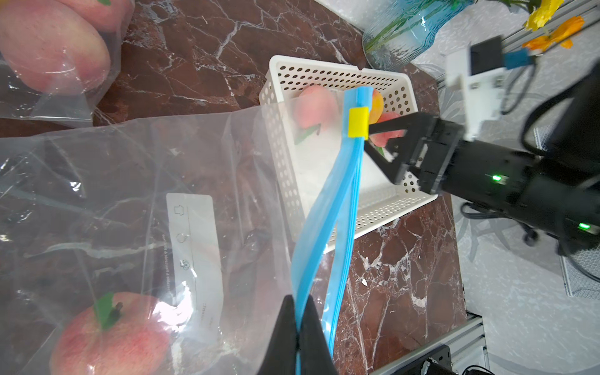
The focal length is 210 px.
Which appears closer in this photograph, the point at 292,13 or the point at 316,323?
the point at 316,323

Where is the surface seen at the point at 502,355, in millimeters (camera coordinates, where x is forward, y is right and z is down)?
(590, 573, 447)

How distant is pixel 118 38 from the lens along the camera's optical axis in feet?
0.79

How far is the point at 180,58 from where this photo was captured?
29.5cm

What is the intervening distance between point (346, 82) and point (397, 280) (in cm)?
40.4

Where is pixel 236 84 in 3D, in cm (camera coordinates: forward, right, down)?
(33.3, -9.9, -15.2)

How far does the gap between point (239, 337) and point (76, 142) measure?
290 millimetres

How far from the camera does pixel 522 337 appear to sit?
0.56 metres

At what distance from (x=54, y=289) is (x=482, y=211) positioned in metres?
0.43

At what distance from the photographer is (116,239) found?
23.2cm

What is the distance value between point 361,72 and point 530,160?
27.5 cm

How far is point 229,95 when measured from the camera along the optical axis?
0.32m

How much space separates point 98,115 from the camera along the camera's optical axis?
24.0 cm

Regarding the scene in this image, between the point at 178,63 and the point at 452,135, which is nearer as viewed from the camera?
the point at 452,135

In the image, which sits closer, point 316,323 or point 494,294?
point 316,323

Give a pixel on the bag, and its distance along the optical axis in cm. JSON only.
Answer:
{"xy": [146, 163], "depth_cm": 25.7}

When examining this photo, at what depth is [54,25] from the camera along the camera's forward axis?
0.18 m

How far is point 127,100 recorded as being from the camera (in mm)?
257
